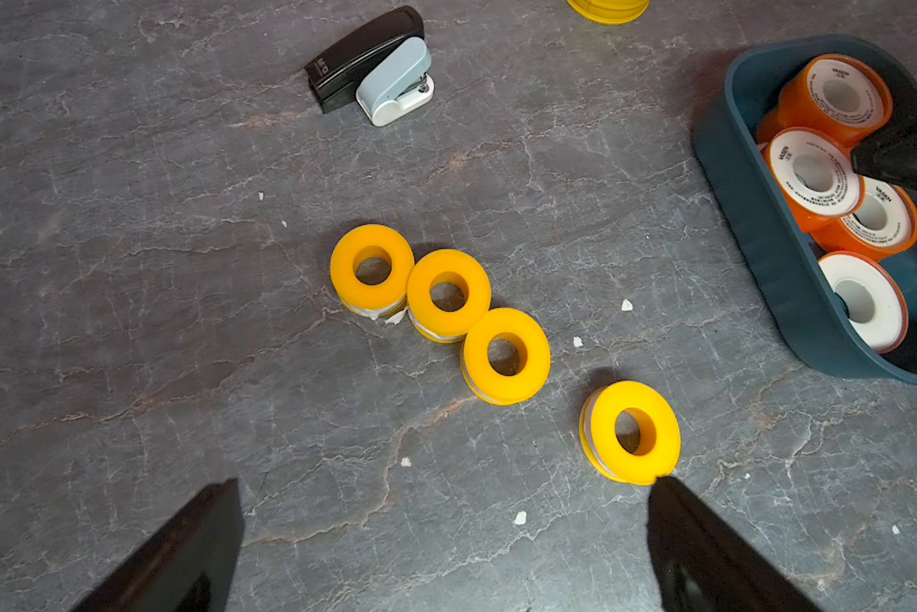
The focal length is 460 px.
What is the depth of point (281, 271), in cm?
33.5
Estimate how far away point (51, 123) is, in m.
0.363
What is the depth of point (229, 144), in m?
0.368
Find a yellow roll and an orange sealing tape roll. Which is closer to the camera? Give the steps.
Yellow roll: pixel (502, 389), depth ≈ 29.4 cm
Orange sealing tape roll: pixel (834, 99), depth ≈ 37.6 cm
Compare the depths: 29.4 < 37.6
Closer to the camera: yellow roll
